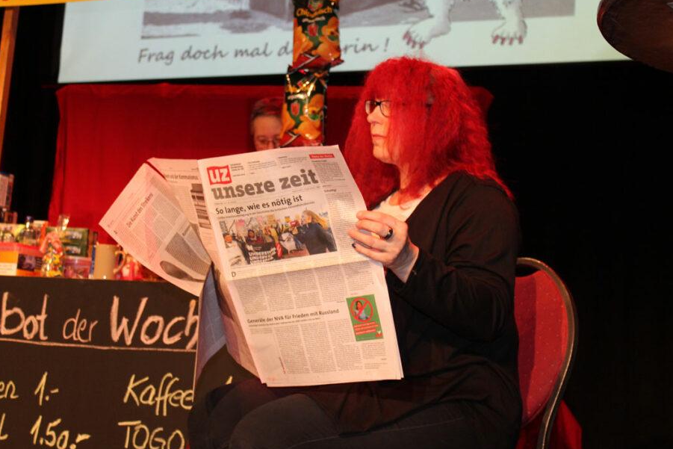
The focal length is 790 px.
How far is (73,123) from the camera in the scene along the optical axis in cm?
367

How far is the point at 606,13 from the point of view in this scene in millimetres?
1085

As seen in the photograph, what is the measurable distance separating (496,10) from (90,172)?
1938mm

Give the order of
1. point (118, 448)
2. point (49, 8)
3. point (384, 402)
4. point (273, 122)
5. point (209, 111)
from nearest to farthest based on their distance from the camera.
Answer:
point (384, 402), point (118, 448), point (273, 122), point (209, 111), point (49, 8)

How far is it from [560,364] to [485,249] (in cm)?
27

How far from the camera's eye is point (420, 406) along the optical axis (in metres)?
1.17

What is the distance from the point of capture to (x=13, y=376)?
1.94 meters

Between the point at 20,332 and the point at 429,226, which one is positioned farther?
the point at 20,332

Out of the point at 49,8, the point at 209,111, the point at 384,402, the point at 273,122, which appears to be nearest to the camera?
the point at 384,402

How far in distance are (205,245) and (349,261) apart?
1.02ft

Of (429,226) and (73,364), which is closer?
(429,226)

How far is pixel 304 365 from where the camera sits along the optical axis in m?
1.21

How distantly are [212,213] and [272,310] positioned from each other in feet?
0.57

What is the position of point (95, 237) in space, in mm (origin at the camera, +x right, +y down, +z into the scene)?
(-679, 38, 2219)

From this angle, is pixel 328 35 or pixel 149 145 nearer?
pixel 328 35

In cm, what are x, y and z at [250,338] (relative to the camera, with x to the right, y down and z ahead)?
(-14, 18, 125)

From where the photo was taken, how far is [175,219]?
1516mm

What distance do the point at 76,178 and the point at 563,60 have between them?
2.21 meters

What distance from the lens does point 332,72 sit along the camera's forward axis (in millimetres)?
3735

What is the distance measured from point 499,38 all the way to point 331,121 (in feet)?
2.58

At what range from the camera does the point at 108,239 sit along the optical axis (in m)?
3.46

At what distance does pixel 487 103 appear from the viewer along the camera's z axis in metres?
3.21

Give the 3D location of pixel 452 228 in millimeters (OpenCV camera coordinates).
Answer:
(184, 6, 1257)
